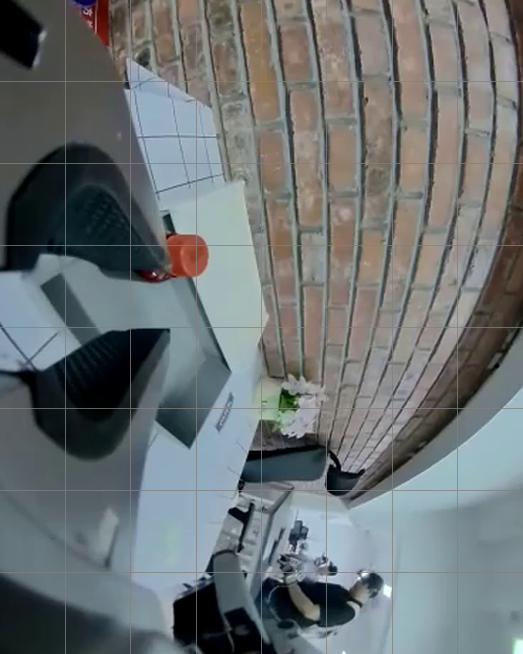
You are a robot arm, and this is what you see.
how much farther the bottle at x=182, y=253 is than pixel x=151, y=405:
5.1 cm.
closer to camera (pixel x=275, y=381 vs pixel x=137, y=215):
Pixel x=137, y=215.
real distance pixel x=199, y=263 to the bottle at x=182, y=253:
1.7 cm.
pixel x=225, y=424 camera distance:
46.6 cm.
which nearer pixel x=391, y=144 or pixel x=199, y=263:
Pixel x=199, y=263.
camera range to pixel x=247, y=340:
33.8 cm.
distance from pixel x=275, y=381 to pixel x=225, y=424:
22.2 cm.
